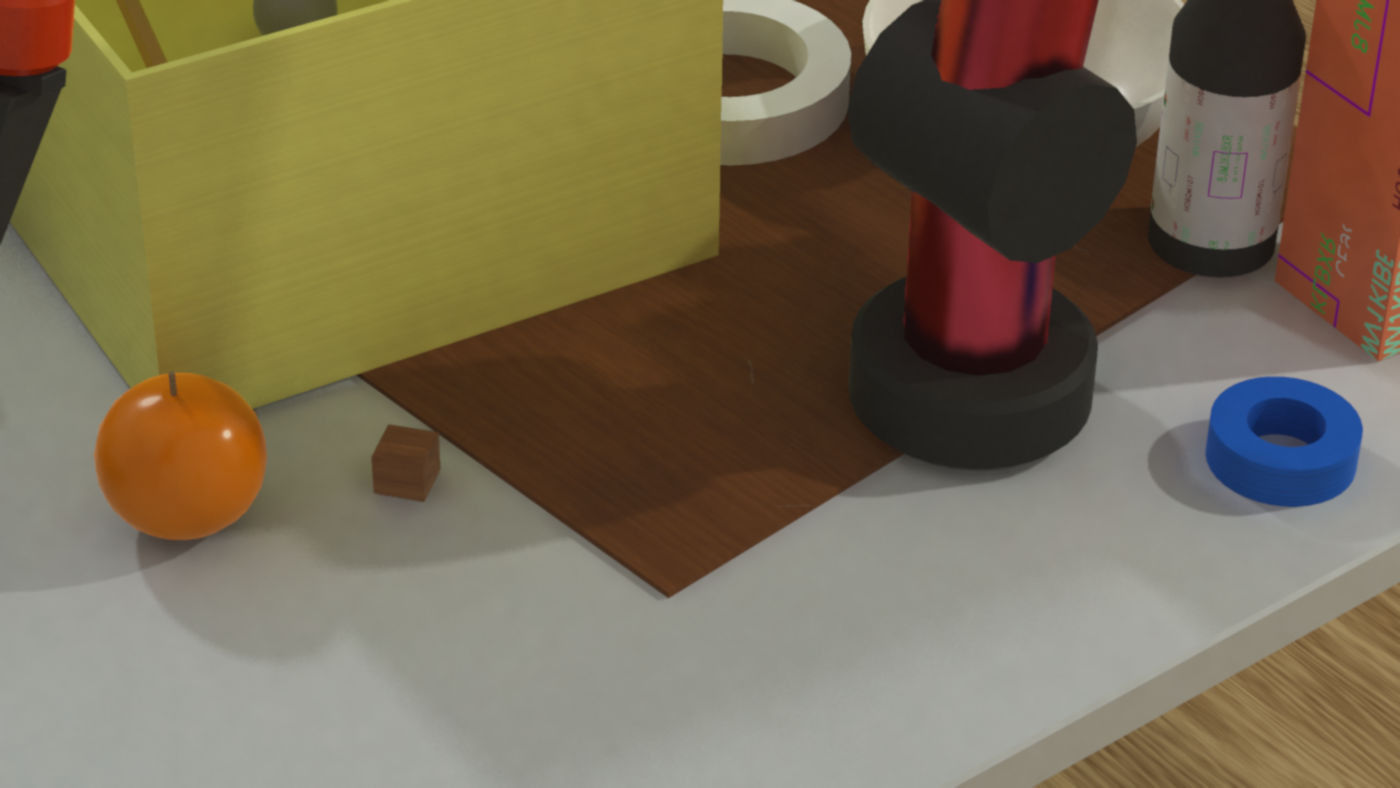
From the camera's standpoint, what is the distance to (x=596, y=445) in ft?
4.30

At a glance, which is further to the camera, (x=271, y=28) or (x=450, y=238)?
(x=271, y=28)

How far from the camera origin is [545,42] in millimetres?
1302

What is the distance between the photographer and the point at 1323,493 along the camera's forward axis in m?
1.29

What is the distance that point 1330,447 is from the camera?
4.230ft

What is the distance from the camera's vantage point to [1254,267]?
141.1cm

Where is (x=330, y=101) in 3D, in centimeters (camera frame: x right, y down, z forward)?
(-14.4, -11.4, 126.2)

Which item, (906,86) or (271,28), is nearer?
(906,86)

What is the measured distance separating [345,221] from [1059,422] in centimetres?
29.7

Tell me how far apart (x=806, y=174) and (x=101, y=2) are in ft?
1.20

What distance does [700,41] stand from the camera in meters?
1.34

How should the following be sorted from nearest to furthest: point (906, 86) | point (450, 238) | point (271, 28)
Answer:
1. point (906, 86)
2. point (450, 238)
3. point (271, 28)

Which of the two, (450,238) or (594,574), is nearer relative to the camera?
(594,574)

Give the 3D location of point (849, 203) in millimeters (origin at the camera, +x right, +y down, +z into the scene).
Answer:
(67, -85, 1450)

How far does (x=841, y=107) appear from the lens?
1496 mm

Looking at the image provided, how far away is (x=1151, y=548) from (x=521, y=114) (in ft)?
1.01

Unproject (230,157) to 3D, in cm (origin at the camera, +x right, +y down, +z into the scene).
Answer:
(-18.2, -9.1, 125.2)

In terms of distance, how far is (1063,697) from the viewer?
47.25 inches

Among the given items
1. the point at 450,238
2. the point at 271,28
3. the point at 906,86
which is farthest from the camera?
the point at 271,28

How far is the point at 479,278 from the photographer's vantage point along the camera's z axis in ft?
4.44

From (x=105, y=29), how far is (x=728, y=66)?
0.30 metres

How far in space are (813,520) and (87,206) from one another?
32.0 cm

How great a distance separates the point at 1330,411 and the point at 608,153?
315 mm
